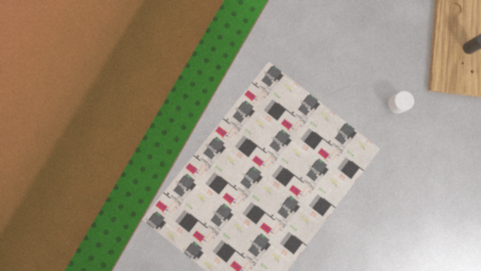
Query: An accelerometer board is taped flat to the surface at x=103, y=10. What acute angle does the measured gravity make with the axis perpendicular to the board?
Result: roughly 90°
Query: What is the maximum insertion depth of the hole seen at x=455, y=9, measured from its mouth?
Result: roughly 0.2 in
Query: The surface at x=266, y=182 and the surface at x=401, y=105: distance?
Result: roughly 8.8 in
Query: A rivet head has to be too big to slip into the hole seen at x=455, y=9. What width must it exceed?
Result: roughly 0.8 in
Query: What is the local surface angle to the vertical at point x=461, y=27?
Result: roughly 90°
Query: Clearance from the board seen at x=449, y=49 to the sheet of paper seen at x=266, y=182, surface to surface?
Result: roughly 4.5 in
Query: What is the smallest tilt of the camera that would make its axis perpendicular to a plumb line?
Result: roughly 84°
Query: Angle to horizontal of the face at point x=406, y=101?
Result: roughly 0°
